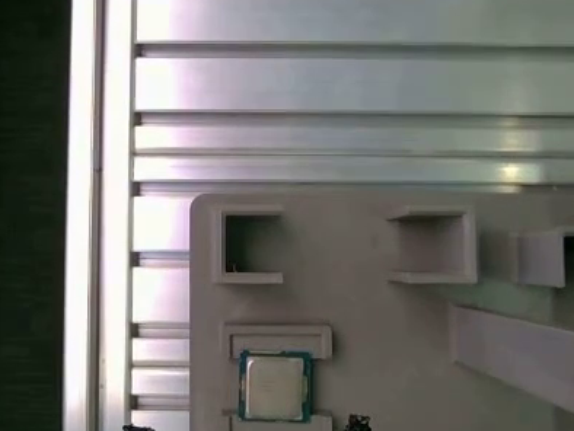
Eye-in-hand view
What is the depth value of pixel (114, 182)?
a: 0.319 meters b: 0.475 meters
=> a: 0.319 meters
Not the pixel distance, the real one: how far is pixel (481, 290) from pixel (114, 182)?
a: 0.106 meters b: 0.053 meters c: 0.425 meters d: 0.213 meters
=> d: 0.213 meters
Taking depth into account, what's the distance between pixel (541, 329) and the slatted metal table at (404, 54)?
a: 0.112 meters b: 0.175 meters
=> b: 0.175 meters
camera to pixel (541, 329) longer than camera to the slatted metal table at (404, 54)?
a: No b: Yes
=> a: No
